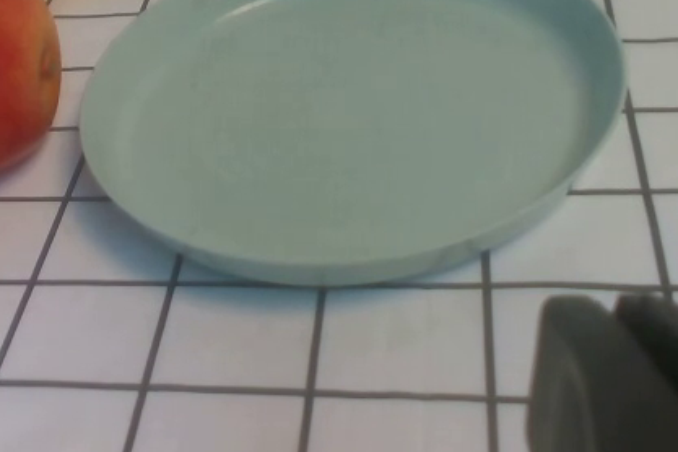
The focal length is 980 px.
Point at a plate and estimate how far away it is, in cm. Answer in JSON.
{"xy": [361, 109], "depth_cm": 36.4}
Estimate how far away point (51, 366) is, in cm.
30.4
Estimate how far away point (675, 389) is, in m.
0.086
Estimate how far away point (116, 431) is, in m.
0.281
